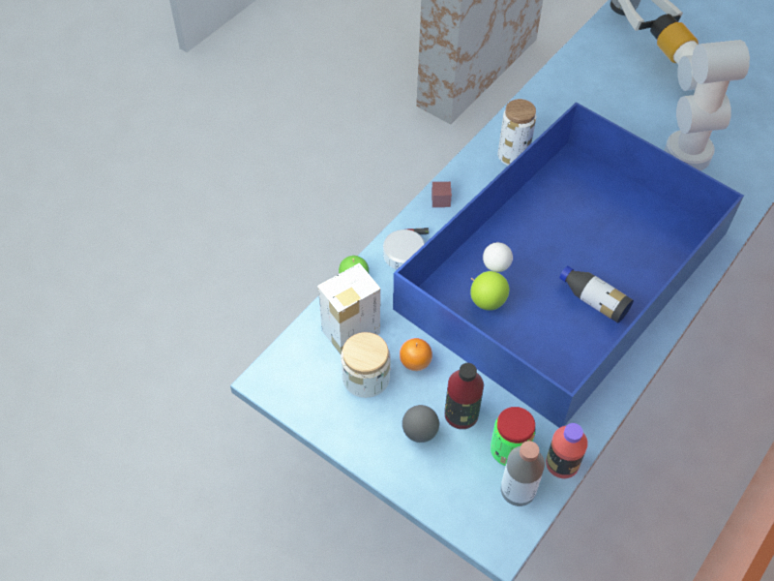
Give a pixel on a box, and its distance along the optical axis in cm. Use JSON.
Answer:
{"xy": [349, 306], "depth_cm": 171.9}

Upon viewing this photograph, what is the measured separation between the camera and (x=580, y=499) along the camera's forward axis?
2372 millimetres

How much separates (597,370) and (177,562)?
114.8 cm

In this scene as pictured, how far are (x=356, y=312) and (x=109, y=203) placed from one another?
4.682 feet

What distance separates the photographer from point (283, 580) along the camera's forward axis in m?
2.249

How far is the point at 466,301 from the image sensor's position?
74.91 inches

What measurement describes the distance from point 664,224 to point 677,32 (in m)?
0.494

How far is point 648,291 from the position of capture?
1.920 metres

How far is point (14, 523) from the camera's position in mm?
2324

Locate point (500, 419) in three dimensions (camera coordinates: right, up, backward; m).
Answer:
(0.192, -0.219, -1.639)

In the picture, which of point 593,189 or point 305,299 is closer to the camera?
point 593,189

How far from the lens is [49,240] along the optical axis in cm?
282.4

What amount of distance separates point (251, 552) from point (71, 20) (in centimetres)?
206.7

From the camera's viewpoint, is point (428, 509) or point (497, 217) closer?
point (428, 509)

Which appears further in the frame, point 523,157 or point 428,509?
point 523,157

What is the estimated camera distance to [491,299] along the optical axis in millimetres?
1838

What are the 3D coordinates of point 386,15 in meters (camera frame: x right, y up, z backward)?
(-0.002, 0.969, -3.420)

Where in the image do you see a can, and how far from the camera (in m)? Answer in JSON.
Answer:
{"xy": [401, 247], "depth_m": 1.939}

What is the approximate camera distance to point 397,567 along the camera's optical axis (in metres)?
2.269
